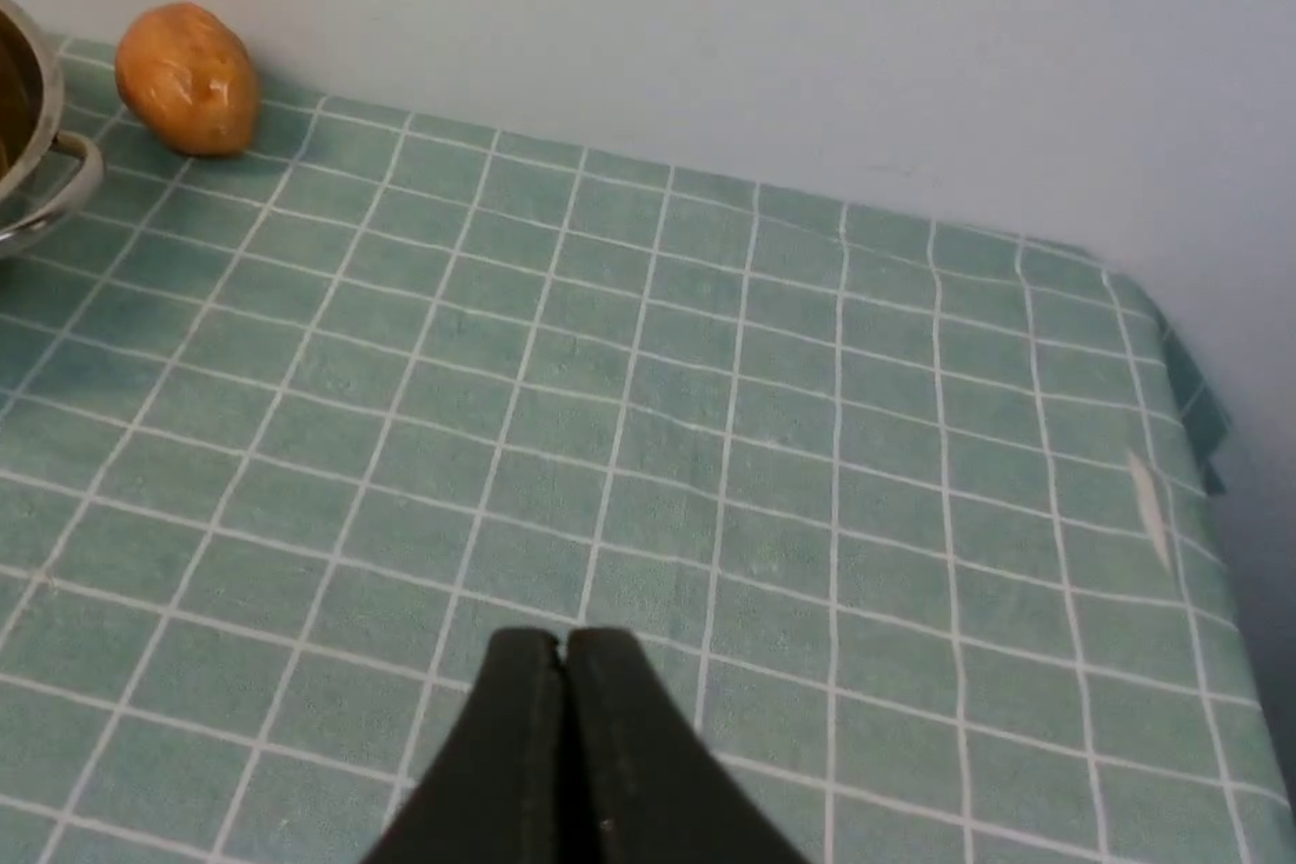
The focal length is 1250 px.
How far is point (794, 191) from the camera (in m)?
0.674
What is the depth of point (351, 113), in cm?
67.3
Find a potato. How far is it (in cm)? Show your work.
Location: (188, 80)
Opposite edges: (133, 22), (250, 139)
Apparent span = √((250 − 133)² + (139 − 22)²) = 165 px
Real span ≈ 8.1 cm
Distance from the camera = focal length × real span ÷ apparent span = 1250 × 8.1 ÷ 165 = 61.4 cm
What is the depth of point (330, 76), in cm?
67.9
